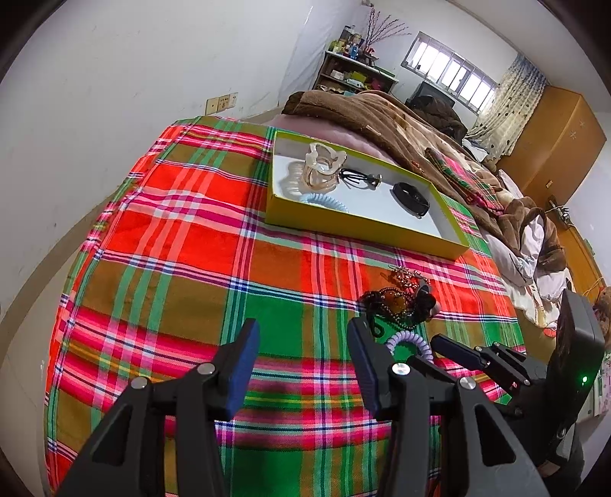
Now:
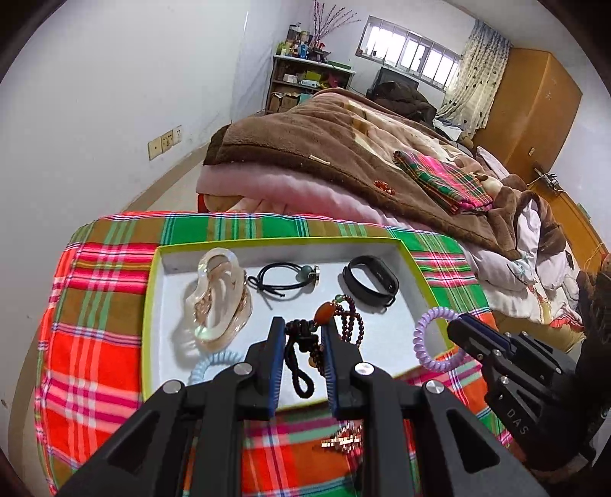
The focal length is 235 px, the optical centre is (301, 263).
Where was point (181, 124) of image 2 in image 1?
[237, 92]
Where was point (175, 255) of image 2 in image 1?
[285, 141]
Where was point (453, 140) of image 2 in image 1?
[478, 160]
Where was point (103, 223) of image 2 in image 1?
[209, 118]
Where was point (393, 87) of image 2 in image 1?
[430, 101]
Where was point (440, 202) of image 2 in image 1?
[458, 191]
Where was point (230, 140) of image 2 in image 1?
[307, 100]
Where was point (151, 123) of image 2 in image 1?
[214, 83]
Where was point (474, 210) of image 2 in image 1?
[486, 208]
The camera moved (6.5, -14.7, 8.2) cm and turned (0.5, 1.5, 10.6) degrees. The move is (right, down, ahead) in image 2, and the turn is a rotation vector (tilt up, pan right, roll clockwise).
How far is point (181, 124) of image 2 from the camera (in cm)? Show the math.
In image 1: (237, 92)
Lens distortion: too large to triangulate
Estimated depth ≈ 92.8 cm
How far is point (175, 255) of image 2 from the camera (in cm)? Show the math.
In image 1: (285, 141)
Lens distortion: too large to triangulate
Estimated depth ≈ 20.6 cm
